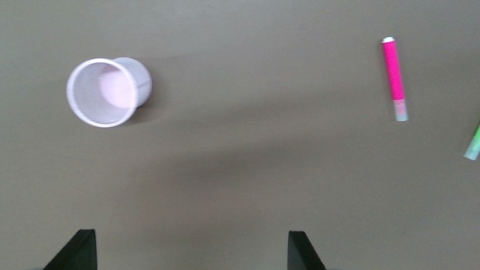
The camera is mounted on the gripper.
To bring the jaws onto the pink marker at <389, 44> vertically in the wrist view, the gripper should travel 13.7 cm up.
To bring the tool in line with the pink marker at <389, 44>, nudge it right.
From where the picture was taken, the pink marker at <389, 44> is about 46.5 cm away.
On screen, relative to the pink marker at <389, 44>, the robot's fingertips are lower.
